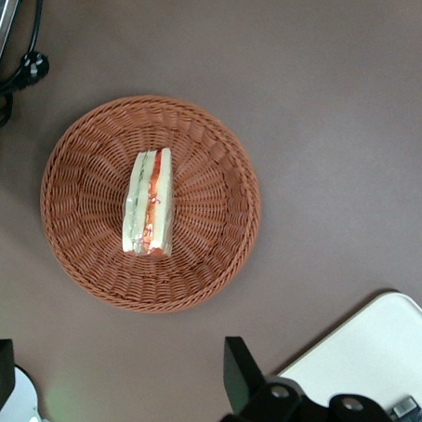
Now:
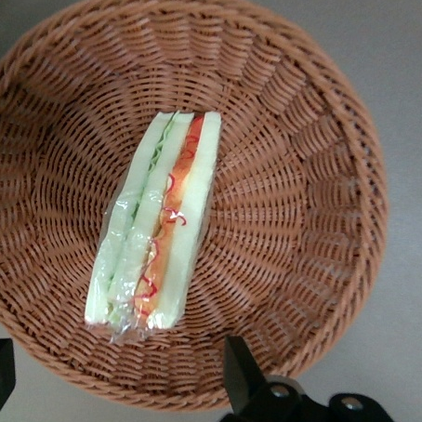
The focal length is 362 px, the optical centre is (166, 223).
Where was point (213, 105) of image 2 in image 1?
[166, 143]
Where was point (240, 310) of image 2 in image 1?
[203, 250]
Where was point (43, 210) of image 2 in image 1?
[85, 215]
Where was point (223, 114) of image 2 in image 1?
[171, 147]
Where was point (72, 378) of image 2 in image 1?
[118, 303]
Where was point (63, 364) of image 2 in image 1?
[113, 296]
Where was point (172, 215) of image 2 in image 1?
[153, 199]
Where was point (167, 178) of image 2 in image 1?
[148, 184]
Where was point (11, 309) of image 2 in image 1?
[79, 272]
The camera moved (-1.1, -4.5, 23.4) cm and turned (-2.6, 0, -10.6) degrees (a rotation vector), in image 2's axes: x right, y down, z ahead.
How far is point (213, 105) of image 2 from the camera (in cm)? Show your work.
Match in image 1: (166, 143)
Lens distortion: small
Without the rotation = (166, 143) rotated by (2.6, 0, 10.6) degrees = (182, 127)
Shift in x = 182 − 213 = -31 px
Pixels from centre = 182 − 166 = 16 px
Depth = (focal length × move right − pixels from centre × move ahead) ÷ shift = (362 × (-1.1) − 16 × 23.4) ÷ (-31) = (-398.2 − 374.4) ÷ (-31) = -772.6 ÷ (-31) = 24.9 cm
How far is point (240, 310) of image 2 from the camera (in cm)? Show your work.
Match in image 1: (203, 250)
Lens distortion: small
Without the rotation = (203, 250) rotated by (2.6, 0, 10.6) degrees = (199, 240)
Shift in y = 240 − 310 = -70 px
Pixels from centre = 240 − 223 = 17 px
Depth = (focal length × move down − pixels from centre × move ahead) ÷ shift = (362 × (-4.5) − 17 × 23.4) ÷ (-70) = (-1629 − 397.8) ÷ (-70) = -2026.8 ÷ (-70) = 29.0 cm
